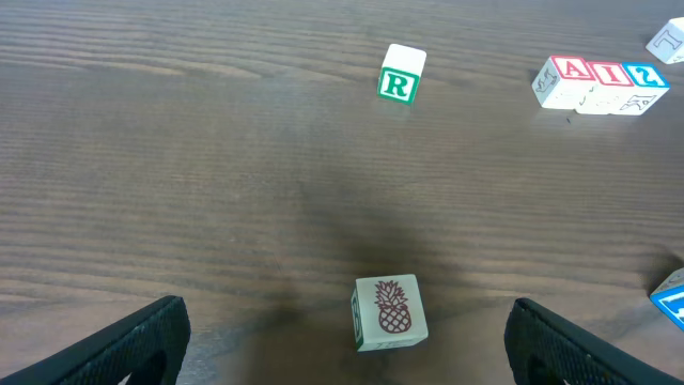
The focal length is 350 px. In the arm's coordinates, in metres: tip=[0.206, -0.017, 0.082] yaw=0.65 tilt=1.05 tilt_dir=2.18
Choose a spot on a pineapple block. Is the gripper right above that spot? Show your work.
Pineapple block: at (390, 325)
Where the gripper would land: (326, 364)
Offset right in the image ≈ 0.026 m
Offset up in the image ≈ 0.013 m
Image right, in the arm's axes = (cos(yaw), sin(yaw)) = (cos(0.65), sin(0.65)) = (0.796, 0.605)
Image up, in the arm's axes = (-sin(yaw), cos(yaw)) = (-0.605, 0.796)
Move = offset right · image right + offset up · image up = 0.026 · (0.796, 0.605) + 0.013 · (-0.605, 0.796) = (0.013, 0.026) m
New position = tip + move = (0.206, -0.017) + (0.013, 0.026) = (0.219, 0.009) m
Distance to move = √(0.013² + 0.026²) = 0.029 m
Lined up (within 0.02 m)? 0.029 ≥ 0.02, so no
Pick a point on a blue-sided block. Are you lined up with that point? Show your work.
Blue-sided block: at (652, 86)
Where the gripper would land: (326, 364)
Offset right in the image ≈ 0.244 m
Offset up in the image ≈ 0.196 m
Image right, in the arm's axes = (cos(yaw), sin(yaw)) = (cos(0.65), sin(0.65)) = (0.796, 0.605)
Image up, in the arm's axes = (-sin(yaw), cos(yaw)) = (-0.605, 0.796)
Move = offset right · image right + offset up · image up = 0.244 · (0.796, 0.605) + 0.196 · (-0.605, 0.796) = (0.076, 0.304) m
New position = tip + move = (0.206, -0.017) + (0.076, 0.304) = (0.282, 0.287) m
Distance to move = √(0.076² + 0.304²) = 0.313 m
Lined up (within 0.02 m)? 0.313 ≥ 0.02, so no
